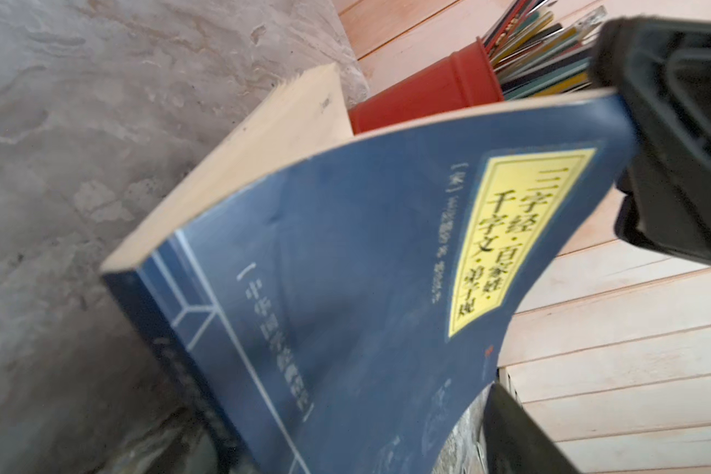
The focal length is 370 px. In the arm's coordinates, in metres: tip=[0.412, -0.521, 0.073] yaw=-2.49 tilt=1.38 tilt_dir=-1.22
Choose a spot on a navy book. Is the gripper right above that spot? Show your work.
Navy book: at (380, 227)
Going straight down, the gripper lands at: (204, 439)
Gap right in the picture ≈ -0.026 m, after correcting for the viewing angle (in raw pixels, the point is right of the landing spot)
Gap up in the picture ≈ 0.027 m
Picture right, in the arm's axes = (cos(yaw), sin(yaw)) = (cos(-2.49), sin(-2.49)) = (-0.795, -0.606)
Picture up, in the arm's axes = (-sin(yaw), cos(yaw)) = (0.606, -0.795)
Move = gap right * picture right + gap up * picture up = -0.026 * (-0.795, -0.606) + 0.027 * (0.606, -0.795) = (0.037, -0.006) m
Goal = tip + move = (0.412, -0.521) + (0.037, -0.006) = (0.449, -0.527) m
Length of the move = sqrt(0.037^2 + (-0.006)^2) = 0.037 m
Lined up (within 0.02 m)? 0.037 >= 0.02, so no
